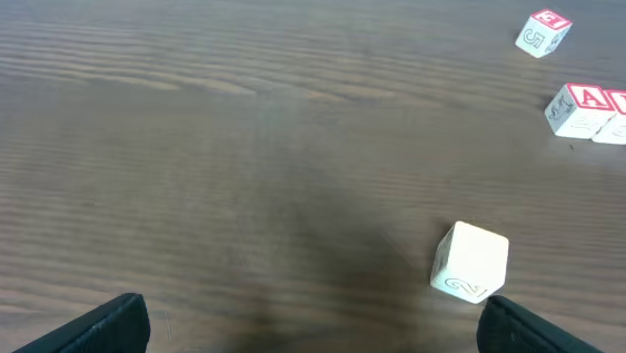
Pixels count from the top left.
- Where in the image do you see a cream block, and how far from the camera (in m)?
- [472, 262], 0.18 m
